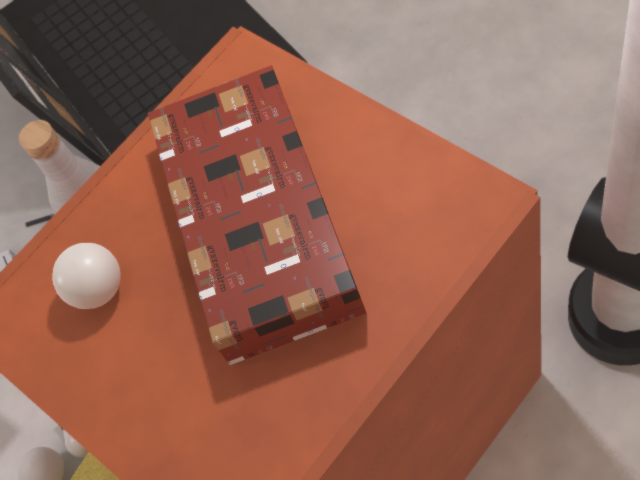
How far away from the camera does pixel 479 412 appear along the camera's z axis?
0.793 metres

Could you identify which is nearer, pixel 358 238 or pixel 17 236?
pixel 358 238

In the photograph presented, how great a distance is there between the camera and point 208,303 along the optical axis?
595 mm

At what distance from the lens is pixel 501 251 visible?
622mm

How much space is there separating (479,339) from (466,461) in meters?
0.202

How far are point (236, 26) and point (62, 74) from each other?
0.216 meters

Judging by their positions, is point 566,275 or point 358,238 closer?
point 358,238

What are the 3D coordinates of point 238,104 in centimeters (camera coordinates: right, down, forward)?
(-5.4, -9.0, 66.1)

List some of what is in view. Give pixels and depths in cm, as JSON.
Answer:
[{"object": "laptop", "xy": [111, 59], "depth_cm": 117.6}, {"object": "ball", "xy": [86, 275], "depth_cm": 62.1}]

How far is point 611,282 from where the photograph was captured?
0.806 meters

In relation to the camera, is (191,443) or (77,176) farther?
(77,176)

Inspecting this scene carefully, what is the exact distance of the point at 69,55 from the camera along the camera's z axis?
1192 mm

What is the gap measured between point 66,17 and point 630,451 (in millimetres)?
823

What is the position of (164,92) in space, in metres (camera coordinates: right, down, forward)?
(-0.178, -0.168, 1.136)

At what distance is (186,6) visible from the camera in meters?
1.193

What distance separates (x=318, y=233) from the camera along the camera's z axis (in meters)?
0.603

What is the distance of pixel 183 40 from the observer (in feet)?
3.834

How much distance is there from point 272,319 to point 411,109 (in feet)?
1.775
